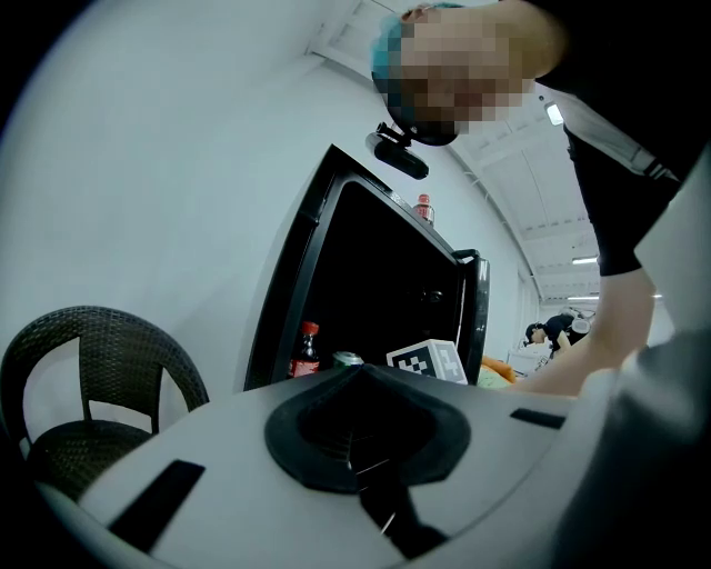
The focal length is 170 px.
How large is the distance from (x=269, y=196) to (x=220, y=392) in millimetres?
901

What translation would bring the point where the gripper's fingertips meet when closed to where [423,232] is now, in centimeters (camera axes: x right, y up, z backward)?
(10.6, 13.7, -16.2)

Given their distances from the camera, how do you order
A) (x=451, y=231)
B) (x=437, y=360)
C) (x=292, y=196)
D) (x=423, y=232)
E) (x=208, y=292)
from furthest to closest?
(x=451, y=231), (x=292, y=196), (x=208, y=292), (x=423, y=232), (x=437, y=360)

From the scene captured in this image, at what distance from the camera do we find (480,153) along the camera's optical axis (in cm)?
137.8

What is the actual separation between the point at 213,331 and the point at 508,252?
3.581 meters

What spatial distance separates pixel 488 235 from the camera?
1793 mm

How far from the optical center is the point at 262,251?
2.163ft

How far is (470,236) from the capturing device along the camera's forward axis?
1521mm

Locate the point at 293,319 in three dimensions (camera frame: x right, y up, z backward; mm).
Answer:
(-56, -34, -141)

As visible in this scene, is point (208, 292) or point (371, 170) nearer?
point (208, 292)

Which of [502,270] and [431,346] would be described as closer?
[431,346]

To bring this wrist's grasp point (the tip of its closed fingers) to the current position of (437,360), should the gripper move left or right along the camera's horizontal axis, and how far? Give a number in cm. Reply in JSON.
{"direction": "right", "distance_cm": 8.2}

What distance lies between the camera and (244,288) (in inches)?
24.28

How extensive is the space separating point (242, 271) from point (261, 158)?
56.4cm

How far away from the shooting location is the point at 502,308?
1.948 m

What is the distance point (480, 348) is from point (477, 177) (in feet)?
7.442

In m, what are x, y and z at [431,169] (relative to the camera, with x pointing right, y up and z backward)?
(0.675, 1.024, -1.292)

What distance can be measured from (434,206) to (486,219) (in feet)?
3.883

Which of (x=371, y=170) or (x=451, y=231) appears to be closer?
(x=371, y=170)

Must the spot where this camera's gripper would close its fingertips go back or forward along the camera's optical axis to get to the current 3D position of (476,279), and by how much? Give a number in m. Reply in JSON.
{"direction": "forward", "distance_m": 0.214}

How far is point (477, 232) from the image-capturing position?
5.306ft

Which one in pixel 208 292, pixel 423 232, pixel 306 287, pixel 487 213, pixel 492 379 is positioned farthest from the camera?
pixel 487 213

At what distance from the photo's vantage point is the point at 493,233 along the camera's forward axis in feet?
6.262

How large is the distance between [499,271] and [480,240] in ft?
2.329

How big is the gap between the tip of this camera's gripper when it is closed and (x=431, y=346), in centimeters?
10.9

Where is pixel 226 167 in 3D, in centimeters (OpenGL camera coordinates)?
(-60.0, 52.2, -55.8)

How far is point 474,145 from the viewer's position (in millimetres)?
1377
